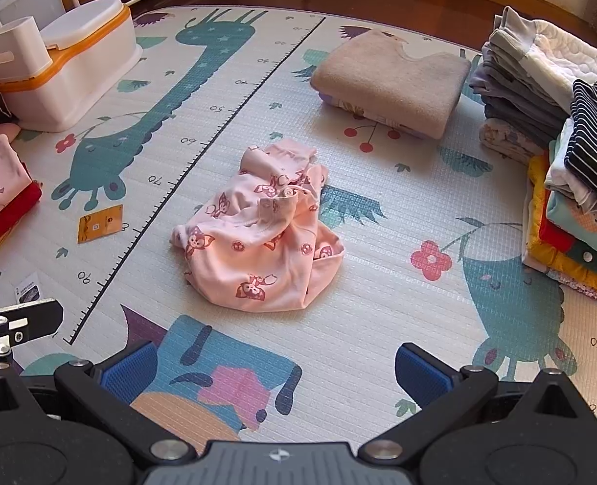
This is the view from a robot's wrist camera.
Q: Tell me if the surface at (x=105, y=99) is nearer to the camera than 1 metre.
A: yes
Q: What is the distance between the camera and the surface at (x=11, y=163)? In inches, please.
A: 20.0 inches
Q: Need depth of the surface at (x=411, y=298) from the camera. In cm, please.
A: 45.4 centimetres
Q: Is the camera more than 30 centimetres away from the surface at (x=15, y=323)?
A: no
